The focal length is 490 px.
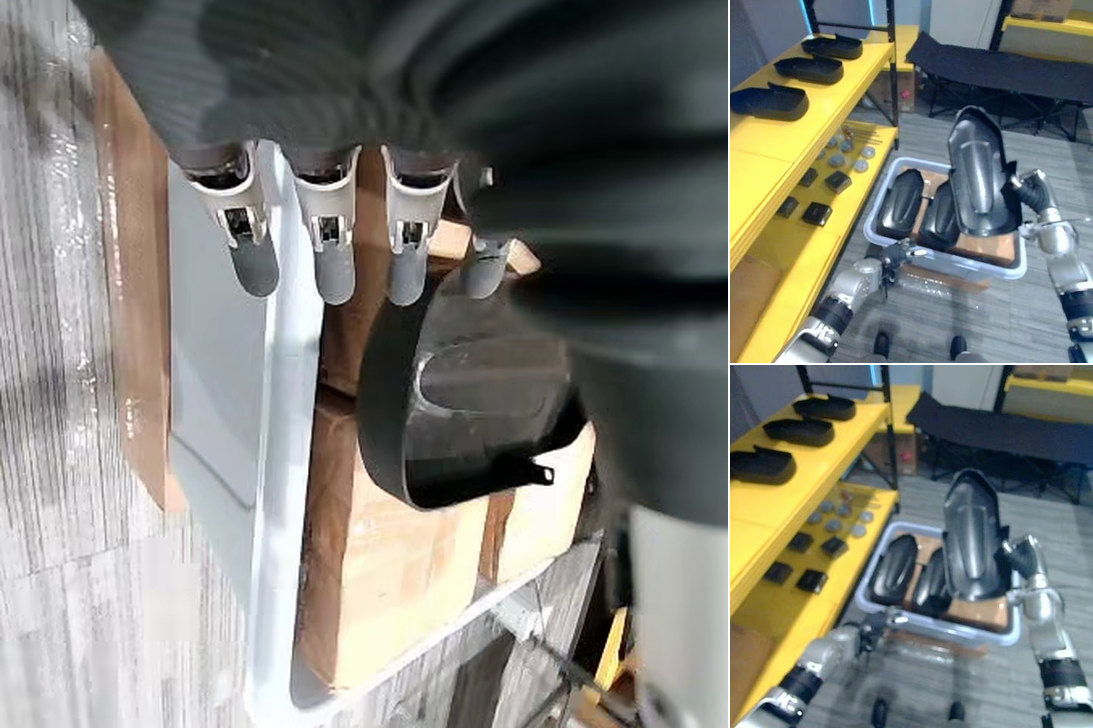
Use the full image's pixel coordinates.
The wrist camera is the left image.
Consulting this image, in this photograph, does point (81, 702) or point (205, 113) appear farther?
point (81, 702)

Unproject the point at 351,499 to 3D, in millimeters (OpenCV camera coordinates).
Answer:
(-8, 88, 312)

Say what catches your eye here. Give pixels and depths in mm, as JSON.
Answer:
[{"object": "cardboard box", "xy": [376, 567], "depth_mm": 343}]

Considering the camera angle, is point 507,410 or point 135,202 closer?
point 507,410

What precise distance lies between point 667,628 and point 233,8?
122 millimetres

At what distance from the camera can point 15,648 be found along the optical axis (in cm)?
73.4

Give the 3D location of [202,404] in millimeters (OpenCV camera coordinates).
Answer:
(-147, 37, 444)

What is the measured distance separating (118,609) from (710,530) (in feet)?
3.232

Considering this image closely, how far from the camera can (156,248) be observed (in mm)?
502

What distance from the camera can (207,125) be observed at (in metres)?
0.087

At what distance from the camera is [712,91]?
43 millimetres

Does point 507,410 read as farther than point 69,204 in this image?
No

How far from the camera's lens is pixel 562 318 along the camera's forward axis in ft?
0.205

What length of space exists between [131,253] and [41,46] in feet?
0.794

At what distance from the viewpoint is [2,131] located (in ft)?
1.768

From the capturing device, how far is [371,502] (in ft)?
1.066

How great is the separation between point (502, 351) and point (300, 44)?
29.0 centimetres

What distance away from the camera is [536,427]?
1.269ft
